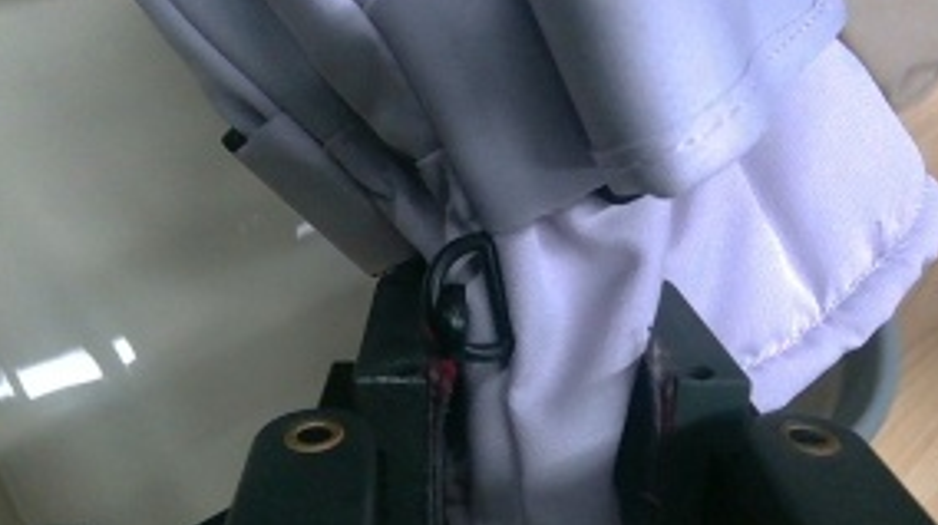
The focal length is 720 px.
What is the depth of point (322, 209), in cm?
9.9
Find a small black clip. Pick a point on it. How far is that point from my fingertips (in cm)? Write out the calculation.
Where the fingertips would meet: pixel (513, 348), depth ≈ 11.4 cm
Small black clip: pixel (470, 249), depth ≈ 8.4 cm
Forward = object depth − fingertip depth = 8.4 − 11.4 = -3.0 cm
Right of the fingertips ≈ -0.7 cm
Down from the fingertips ≈ -1.4 cm
Distance = √(forward² + right² + down²) = √((-3.0)² + (-0.7)² + (-1.4)²) = 3.4 cm
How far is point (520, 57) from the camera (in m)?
0.077
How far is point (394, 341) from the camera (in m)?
0.083
